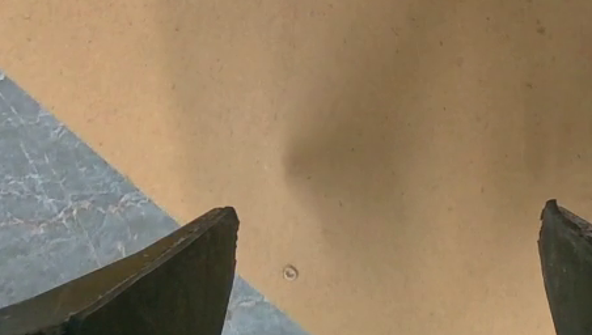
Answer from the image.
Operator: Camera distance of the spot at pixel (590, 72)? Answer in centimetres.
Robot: 14.1 cm
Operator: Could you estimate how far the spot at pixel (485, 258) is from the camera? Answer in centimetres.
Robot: 16.9 cm
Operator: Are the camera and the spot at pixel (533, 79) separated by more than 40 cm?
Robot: No
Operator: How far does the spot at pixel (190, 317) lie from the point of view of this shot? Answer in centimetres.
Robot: 11.9 cm
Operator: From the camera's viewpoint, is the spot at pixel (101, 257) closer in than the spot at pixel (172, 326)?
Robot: No
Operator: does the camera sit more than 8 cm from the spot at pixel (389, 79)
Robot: Yes
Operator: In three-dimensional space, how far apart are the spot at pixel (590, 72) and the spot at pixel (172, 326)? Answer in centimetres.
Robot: 11.9 cm
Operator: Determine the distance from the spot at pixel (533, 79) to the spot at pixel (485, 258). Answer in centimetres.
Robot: 5.7 cm
